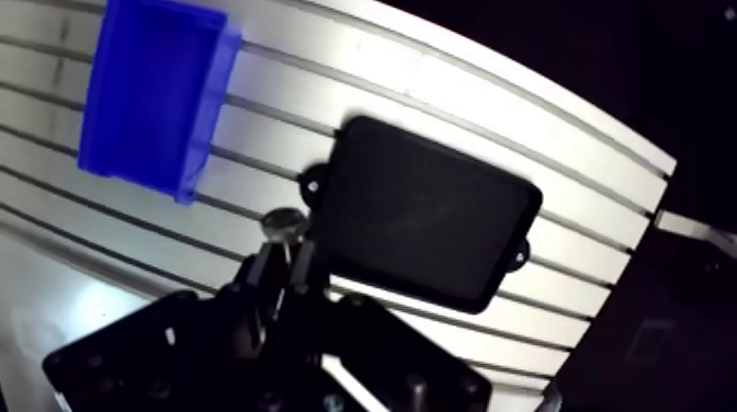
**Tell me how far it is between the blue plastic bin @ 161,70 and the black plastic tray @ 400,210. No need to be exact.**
around 261 mm

